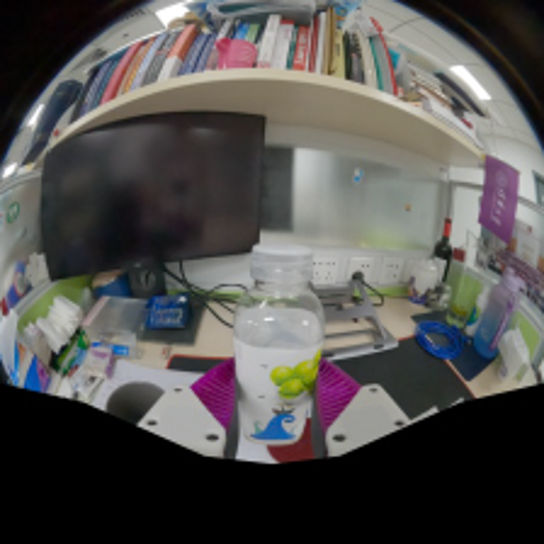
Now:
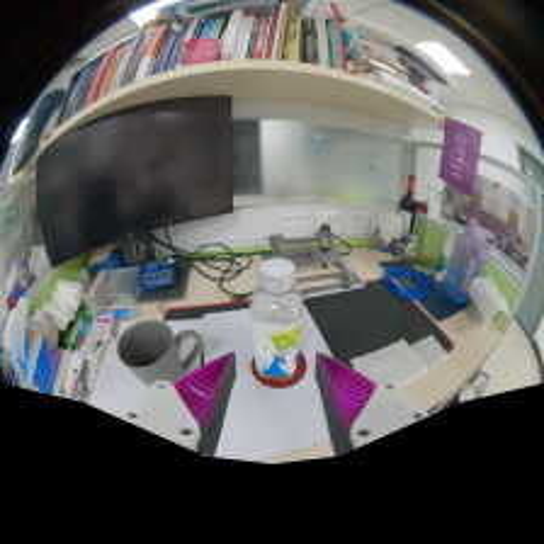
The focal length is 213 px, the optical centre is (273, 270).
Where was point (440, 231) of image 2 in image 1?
[475, 282]
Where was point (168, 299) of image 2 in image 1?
[175, 344]
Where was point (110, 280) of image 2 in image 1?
[113, 308]
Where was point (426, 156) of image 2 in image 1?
[462, 198]
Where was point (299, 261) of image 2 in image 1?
[329, 311]
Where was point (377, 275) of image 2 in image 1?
[411, 332]
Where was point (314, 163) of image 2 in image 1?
[350, 202]
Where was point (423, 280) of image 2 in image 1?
[455, 336]
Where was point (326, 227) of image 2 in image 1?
[359, 275]
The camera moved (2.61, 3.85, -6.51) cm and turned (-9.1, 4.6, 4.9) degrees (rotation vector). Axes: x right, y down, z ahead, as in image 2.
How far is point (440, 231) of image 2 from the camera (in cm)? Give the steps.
Same point in image 1: (475, 282)
Lens distortion: too large to triangulate
Estimated depth ≈ 46.6 cm
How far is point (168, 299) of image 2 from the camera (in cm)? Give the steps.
Same point in image 1: (175, 344)
Lens distortion: too large to triangulate
Estimated depth ≈ 45.2 cm
